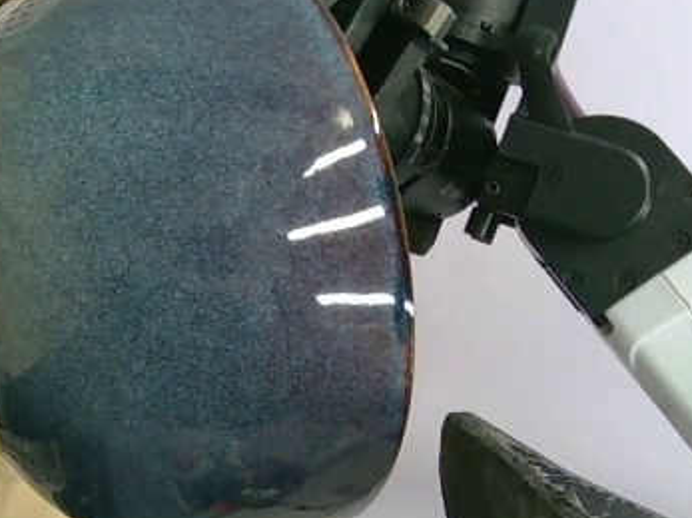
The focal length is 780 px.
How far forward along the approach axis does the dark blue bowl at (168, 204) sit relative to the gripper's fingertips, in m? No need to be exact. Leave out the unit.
0.01

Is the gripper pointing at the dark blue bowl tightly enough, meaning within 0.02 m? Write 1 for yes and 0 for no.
0

